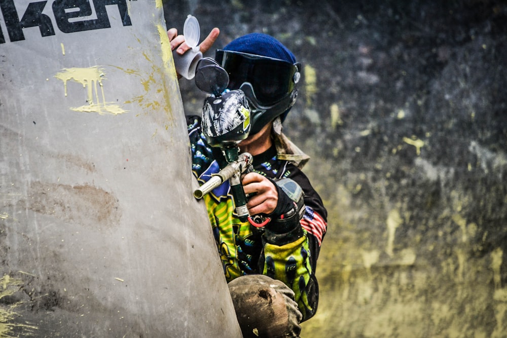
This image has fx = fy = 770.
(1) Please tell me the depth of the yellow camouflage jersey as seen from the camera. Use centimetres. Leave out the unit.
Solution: 208
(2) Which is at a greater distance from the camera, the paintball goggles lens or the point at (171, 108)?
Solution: paintball goggles lens
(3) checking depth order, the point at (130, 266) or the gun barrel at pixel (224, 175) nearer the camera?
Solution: point at (130, 266)
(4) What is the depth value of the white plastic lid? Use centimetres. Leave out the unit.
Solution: 191
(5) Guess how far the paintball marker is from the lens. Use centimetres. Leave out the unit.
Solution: 190
